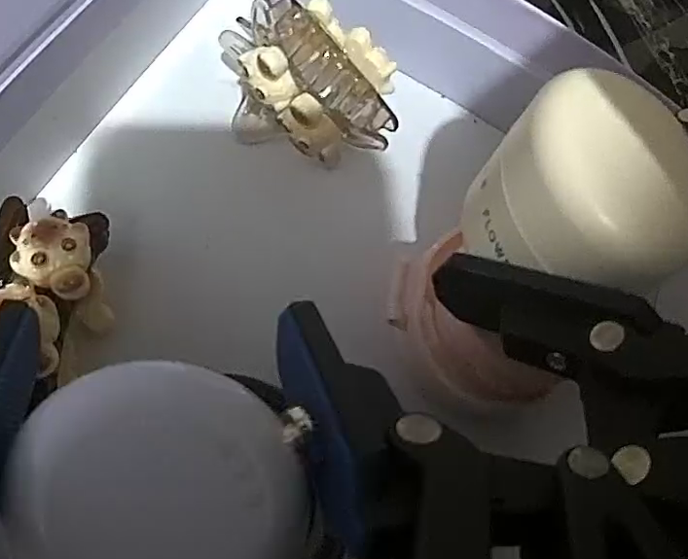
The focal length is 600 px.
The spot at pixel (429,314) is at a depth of 0.17 metres.
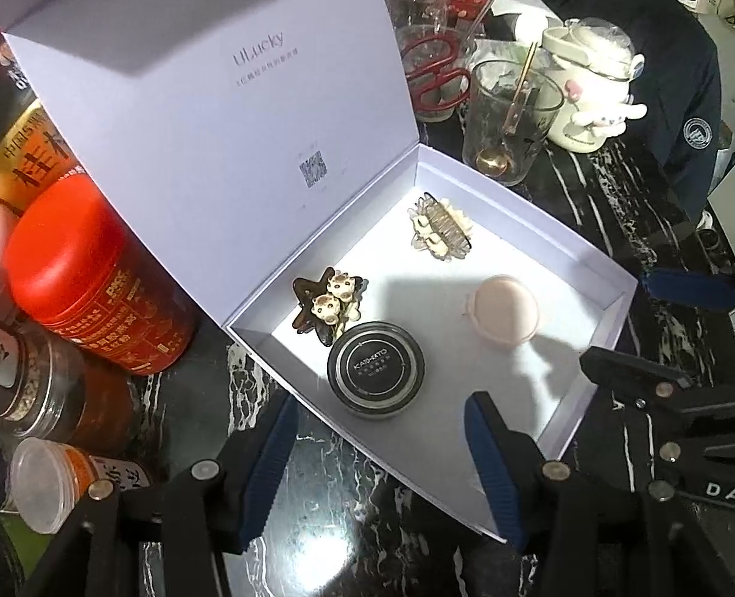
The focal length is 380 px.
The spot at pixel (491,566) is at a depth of 0.21 metres.
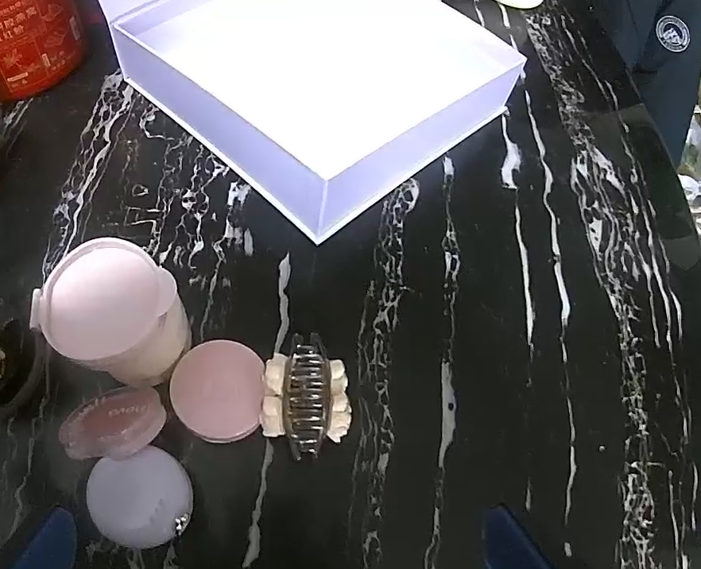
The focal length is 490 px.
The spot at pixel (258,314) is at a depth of 0.27 metres.
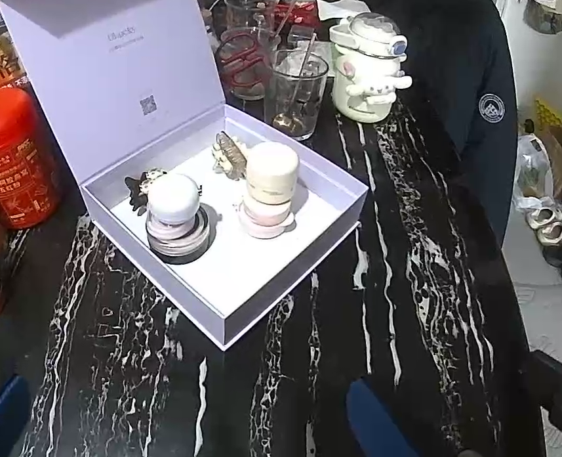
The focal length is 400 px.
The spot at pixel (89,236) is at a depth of 0.43 metres.
